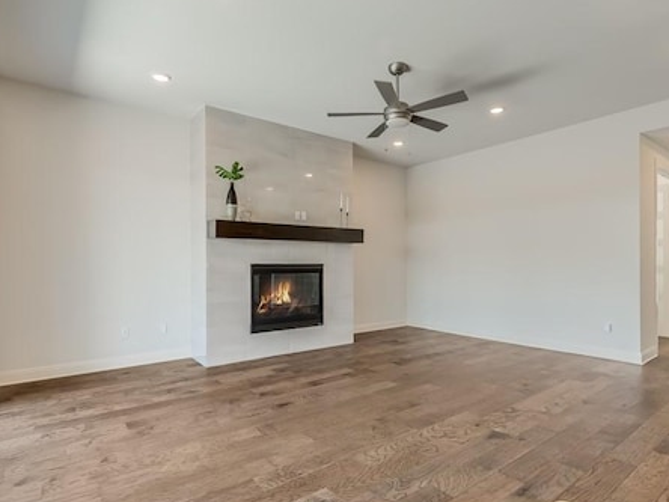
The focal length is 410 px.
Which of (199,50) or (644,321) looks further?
(644,321)

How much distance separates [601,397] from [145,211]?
5.03 m

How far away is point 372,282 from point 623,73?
14.5ft

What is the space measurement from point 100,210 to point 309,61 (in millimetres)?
2790

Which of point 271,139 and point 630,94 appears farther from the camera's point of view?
point 271,139

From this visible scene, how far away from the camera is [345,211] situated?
592 centimetres

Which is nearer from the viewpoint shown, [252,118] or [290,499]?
[290,499]

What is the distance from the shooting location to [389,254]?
7188 millimetres

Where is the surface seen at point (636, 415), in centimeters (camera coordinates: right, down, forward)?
(234, 127, 296)

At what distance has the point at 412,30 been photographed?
309 cm

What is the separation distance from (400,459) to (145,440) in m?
1.69

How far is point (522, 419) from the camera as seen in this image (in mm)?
2928

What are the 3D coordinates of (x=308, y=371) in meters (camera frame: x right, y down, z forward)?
(-0.28, 1.32, 4.43)

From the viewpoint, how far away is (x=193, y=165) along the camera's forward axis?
5086 mm

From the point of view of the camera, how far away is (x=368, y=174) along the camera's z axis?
694 centimetres

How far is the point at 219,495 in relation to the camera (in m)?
2.10

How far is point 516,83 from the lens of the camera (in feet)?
12.9

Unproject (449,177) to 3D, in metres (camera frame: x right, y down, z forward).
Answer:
(1.92, -1.21, 6.69)

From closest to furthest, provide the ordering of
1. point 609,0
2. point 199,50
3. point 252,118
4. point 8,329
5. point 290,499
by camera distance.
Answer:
1. point 290,499
2. point 609,0
3. point 199,50
4. point 8,329
5. point 252,118

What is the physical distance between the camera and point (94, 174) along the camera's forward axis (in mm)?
4595

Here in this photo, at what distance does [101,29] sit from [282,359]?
11.9 ft

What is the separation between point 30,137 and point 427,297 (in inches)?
225

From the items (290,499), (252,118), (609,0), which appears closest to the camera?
(290,499)
